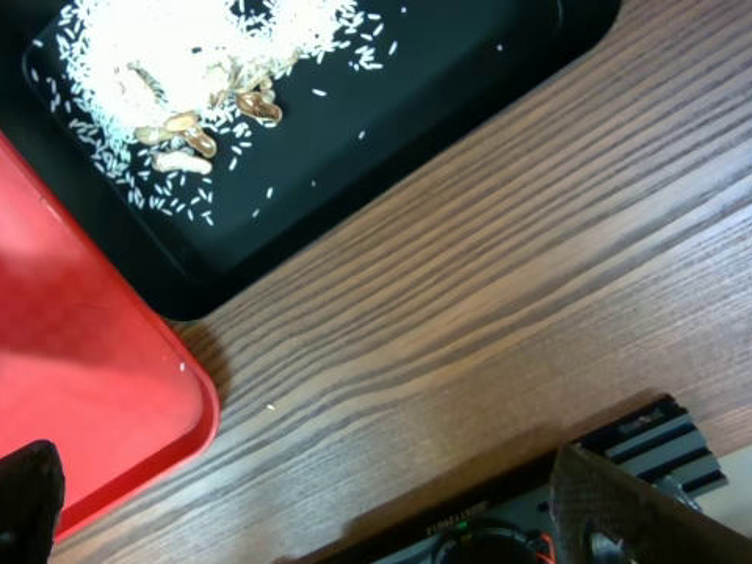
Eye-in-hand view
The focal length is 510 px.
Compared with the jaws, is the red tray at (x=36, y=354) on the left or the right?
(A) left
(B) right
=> (A)
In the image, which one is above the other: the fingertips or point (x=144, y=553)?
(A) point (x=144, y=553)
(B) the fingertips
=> (B)
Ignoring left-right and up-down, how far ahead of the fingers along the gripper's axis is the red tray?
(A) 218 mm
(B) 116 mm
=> (A)
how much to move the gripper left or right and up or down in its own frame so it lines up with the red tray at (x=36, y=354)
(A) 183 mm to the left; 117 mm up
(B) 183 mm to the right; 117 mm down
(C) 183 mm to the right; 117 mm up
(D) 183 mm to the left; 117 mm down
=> (D)
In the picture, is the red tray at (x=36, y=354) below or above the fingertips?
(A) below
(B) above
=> (B)
